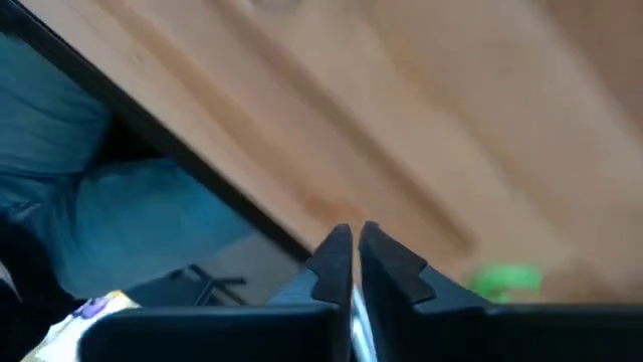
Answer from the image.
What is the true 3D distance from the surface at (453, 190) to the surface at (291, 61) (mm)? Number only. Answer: 110
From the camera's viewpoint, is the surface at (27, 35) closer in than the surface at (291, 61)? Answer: nope
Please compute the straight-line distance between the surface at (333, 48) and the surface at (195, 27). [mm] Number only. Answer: 74
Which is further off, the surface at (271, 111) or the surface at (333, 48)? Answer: surface at (271, 111)
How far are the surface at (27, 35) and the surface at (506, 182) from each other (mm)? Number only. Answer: 291
